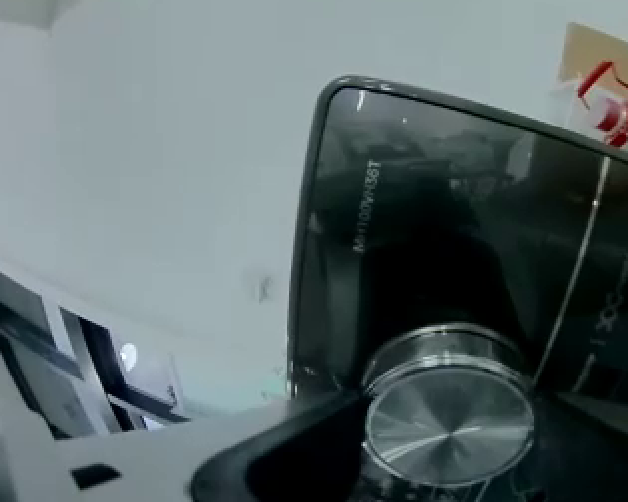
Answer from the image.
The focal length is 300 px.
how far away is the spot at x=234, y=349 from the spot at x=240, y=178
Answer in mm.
628 millimetres.
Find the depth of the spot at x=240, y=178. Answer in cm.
93.8 centimetres.
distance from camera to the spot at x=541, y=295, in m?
0.076 metres.
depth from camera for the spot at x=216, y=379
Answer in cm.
154.1 centimetres.
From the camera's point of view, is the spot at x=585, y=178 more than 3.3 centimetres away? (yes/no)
Yes.
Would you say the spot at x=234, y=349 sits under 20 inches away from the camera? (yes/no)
No.
